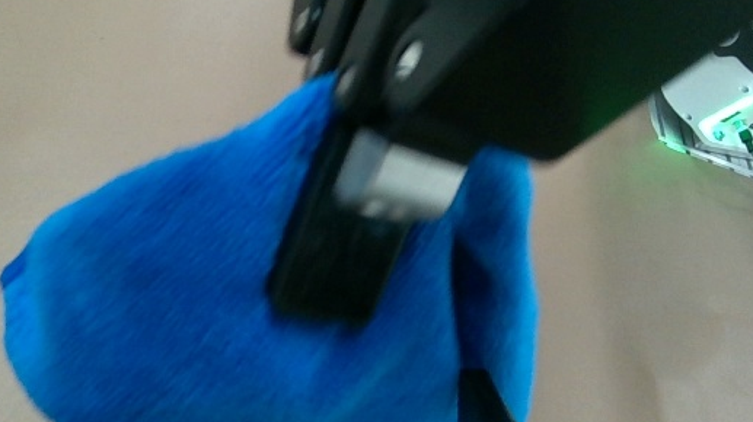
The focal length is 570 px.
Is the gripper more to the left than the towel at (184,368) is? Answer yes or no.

no

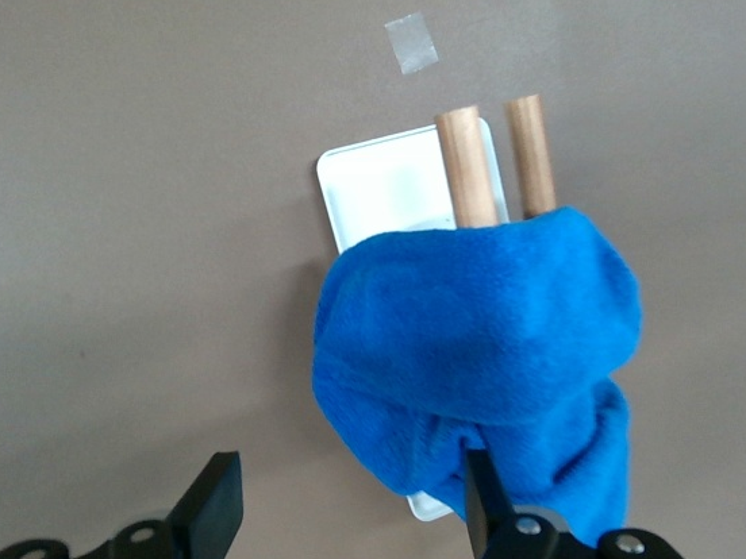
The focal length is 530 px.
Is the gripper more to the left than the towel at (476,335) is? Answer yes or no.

yes

